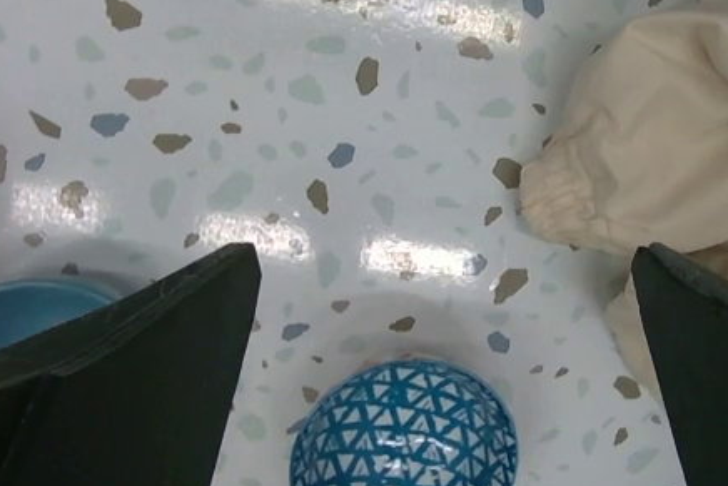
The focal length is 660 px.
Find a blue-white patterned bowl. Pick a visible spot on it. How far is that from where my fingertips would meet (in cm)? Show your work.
Where the fingertips would meet: pixel (442, 249), depth ~ 14.9 cm
Blue-white patterned bowl: pixel (404, 456), depth ~ 35.1 cm
Ahead = object depth - fingertip depth = 35.1 - 14.9 = 20.2 cm
Right of the fingertips ~ -2.2 cm
Down from the fingertips ~ 13.5 cm
Total distance = sqrt(ahead**2 + right**2 + down**2) = sqrt(20.2**2 + (-2.2)**2 + 13.5**2) = 24.4 cm
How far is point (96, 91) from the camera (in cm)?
33.7
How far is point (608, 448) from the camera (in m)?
0.422
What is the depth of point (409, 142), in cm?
37.0
